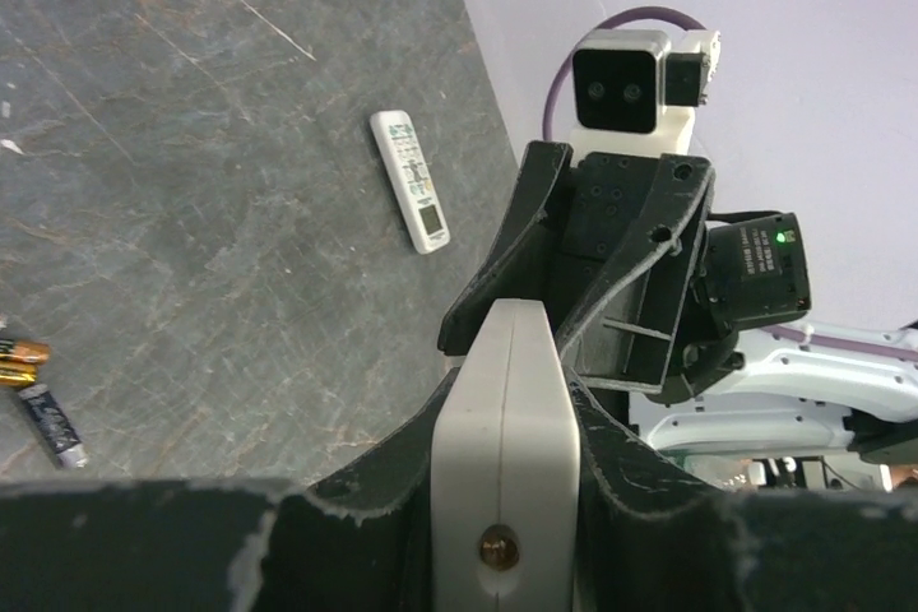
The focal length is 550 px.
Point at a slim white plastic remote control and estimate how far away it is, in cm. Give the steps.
Location: (392, 124)
Edge pixels: (387, 110), (435, 249)
Size in the image = √((435 - 387)² + (249 - 110)²) = 147 px
Actual size ≈ 13.1 cm
Depth = focal length · actual size / size in the image = 550 · 13.1 / 147 = 49.0 cm
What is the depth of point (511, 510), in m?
0.070
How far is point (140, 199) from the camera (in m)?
0.304
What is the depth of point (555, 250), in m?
0.252
